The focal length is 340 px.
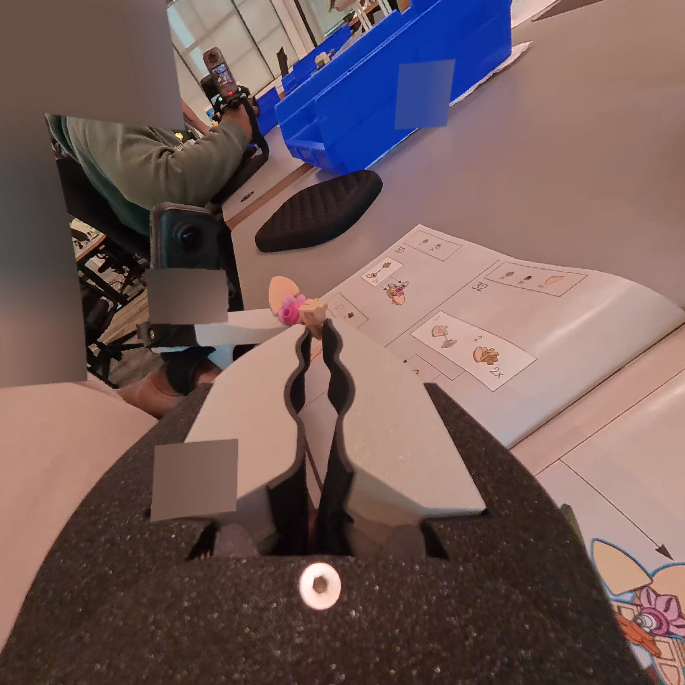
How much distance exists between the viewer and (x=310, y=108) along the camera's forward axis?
22.46 inches

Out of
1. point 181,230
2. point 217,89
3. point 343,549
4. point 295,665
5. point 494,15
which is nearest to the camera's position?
point 295,665

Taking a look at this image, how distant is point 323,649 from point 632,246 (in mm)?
227

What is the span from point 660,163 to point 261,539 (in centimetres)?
29.2

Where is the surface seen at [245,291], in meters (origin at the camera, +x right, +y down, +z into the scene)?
(-0.119, -0.061, 0.403)

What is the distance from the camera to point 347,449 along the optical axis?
0.074m

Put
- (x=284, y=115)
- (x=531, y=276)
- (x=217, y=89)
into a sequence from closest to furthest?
(x=531, y=276) < (x=284, y=115) < (x=217, y=89)

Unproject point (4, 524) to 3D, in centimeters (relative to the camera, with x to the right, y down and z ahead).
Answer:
(-12.7, 6.9, 11.6)

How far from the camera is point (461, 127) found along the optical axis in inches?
15.94

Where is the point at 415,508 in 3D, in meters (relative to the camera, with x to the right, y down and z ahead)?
(0.014, 0.031, 0.064)

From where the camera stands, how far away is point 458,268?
0.241m

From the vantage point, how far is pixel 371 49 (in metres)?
0.570

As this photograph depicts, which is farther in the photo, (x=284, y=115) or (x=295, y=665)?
(x=284, y=115)

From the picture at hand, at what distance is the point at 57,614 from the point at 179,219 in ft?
0.781

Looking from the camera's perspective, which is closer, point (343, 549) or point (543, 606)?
point (543, 606)

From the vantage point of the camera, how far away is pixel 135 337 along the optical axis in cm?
273.9

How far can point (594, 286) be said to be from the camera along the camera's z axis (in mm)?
170

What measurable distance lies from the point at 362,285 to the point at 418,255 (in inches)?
1.99

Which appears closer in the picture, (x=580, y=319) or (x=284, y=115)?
(x=580, y=319)

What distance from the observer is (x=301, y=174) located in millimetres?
632

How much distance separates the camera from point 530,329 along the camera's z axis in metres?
0.170

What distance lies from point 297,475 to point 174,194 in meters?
0.886

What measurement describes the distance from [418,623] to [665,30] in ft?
1.619
